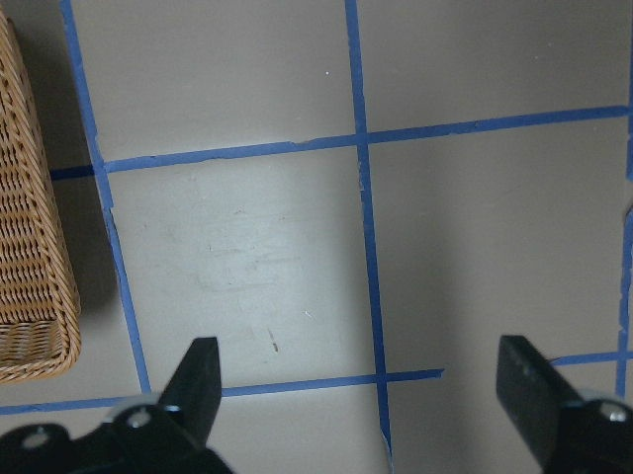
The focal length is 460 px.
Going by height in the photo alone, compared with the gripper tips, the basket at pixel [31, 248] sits higher.
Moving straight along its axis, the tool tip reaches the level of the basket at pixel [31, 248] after 9.9 inches.
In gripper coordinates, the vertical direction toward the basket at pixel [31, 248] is down.
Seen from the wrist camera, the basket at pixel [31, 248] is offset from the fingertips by 11.2 inches to the left.
